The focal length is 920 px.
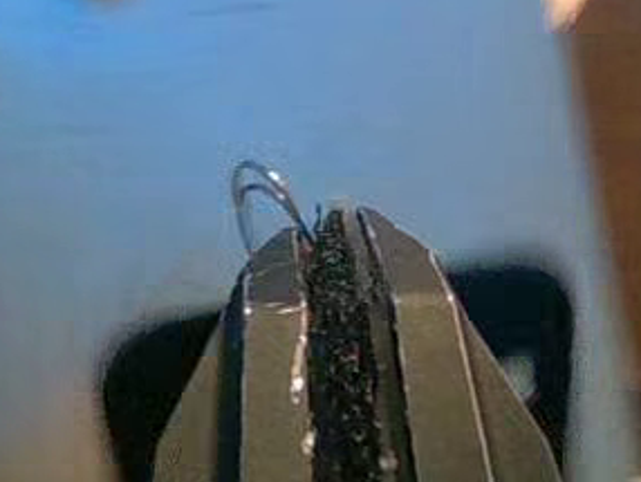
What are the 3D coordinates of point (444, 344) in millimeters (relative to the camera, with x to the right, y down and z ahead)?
(10, 9, 81)

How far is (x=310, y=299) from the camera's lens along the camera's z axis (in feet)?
0.292

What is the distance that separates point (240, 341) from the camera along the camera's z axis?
84mm

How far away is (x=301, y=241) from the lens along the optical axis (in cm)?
10.1

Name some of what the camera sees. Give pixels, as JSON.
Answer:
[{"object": "thin silver key ring", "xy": [267, 200]}]

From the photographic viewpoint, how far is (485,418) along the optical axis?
3.07 inches

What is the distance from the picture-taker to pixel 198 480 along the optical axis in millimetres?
73

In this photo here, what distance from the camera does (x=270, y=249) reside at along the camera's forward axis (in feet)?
0.320

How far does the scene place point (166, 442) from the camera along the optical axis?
0.076 meters

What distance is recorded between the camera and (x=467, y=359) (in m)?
0.081

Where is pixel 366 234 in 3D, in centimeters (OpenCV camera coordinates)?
(0.5, -0.1, 9.8)
